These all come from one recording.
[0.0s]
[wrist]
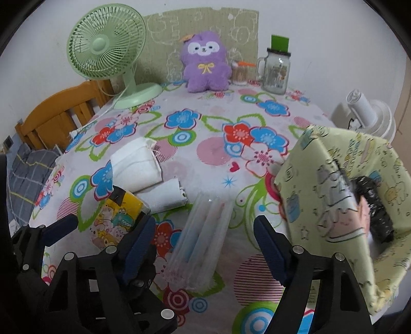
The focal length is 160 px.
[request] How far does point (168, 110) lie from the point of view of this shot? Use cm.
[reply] In camera coordinates, point (168, 110) has a depth of 34 cm.
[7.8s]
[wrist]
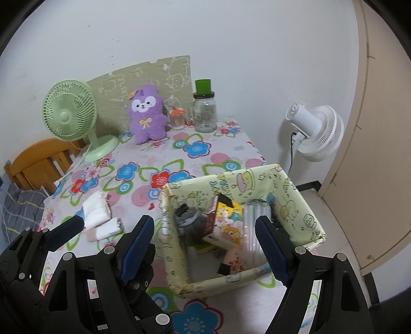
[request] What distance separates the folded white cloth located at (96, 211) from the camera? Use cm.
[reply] The distance from the camera to the folded white cloth located at (96, 211) is 29 cm.
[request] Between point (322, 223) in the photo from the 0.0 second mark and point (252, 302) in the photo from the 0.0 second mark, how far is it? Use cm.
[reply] The segment joining point (252, 302) in the photo from the 0.0 second mark and point (322, 223) in the photo from the 0.0 second mark has a length of 10 cm.
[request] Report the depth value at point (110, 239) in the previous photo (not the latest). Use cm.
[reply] From where the picture was taken, point (110, 239) in the previous photo (not the latest) is about 13 cm away.
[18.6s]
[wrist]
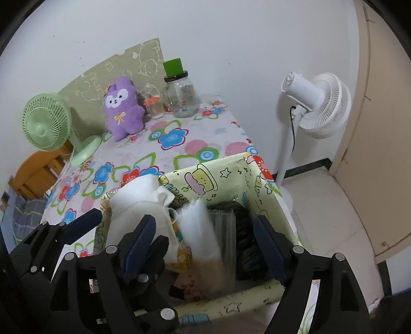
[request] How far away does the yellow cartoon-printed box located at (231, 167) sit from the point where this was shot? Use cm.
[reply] In this image, the depth of the yellow cartoon-printed box located at (231, 167) is roughly 18 cm.
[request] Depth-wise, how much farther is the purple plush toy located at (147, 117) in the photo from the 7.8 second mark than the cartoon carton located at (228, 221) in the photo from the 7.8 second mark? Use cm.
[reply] Depth-wise, the purple plush toy located at (147, 117) in the photo from the 7.8 second mark exceeds the cartoon carton located at (228, 221) in the photo from the 7.8 second mark by 28 cm.
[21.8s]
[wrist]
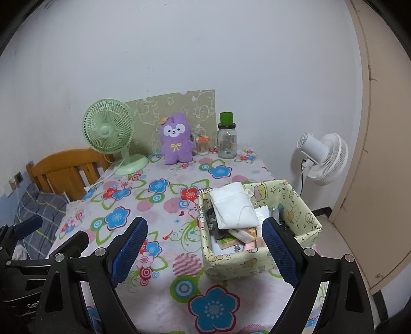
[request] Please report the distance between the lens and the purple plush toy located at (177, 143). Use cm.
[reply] Relative to the camera, the purple plush toy located at (177, 143) sits at a depth of 62 cm.
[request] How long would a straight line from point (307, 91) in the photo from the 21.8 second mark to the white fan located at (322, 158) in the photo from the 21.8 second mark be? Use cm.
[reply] The real-world distance between point (307, 91) in the photo from the 21.8 second mark and the white fan located at (322, 158) in the photo from the 21.8 second mark is approximately 36 cm.
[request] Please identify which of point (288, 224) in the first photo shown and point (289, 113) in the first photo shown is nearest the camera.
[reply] Checking point (288, 224) in the first photo shown against point (289, 113) in the first photo shown, the one with less depth is point (288, 224) in the first photo shown.
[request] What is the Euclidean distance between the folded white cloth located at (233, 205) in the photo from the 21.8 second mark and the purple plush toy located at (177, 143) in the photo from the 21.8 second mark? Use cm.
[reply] The distance of the folded white cloth located at (233, 205) in the photo from the 21.8 second mark from the purple plush toy located at (177, 143) in the photo from the 21.8 second mark is about 44 cm.
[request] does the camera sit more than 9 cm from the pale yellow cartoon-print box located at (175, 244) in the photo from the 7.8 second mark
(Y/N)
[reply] Y.
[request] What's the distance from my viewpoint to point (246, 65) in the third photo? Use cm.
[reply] Point (246, 65) in the third photo appears at a camera distance of 49 cm.
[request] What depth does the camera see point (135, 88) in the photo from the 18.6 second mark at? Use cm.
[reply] In camera coordinates, point (135, 88) in the photo from the 18.6 second mark has a depth of 45 cm.
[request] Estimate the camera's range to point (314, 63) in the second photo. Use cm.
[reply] Point (314, 63) in the second photo is at a depth of 50 cm.
